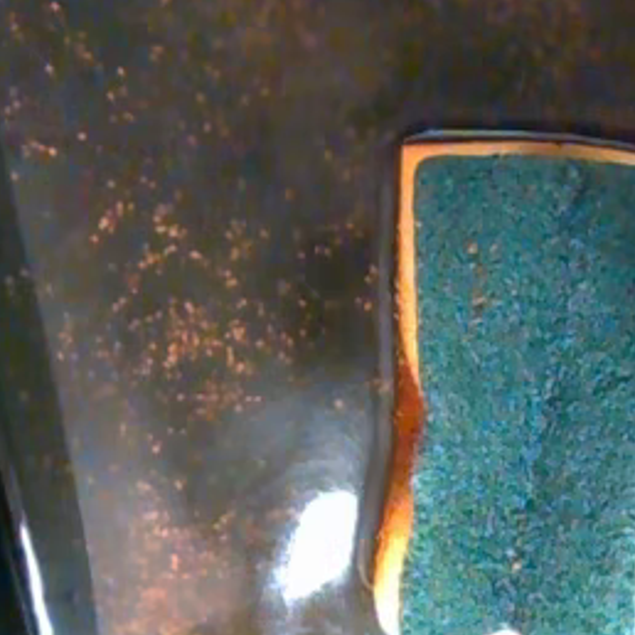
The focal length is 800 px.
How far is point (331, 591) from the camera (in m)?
0.174
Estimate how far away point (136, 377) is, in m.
0.160
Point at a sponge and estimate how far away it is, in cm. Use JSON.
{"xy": [564, 235], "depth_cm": 11.9}
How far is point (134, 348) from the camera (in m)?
0.158
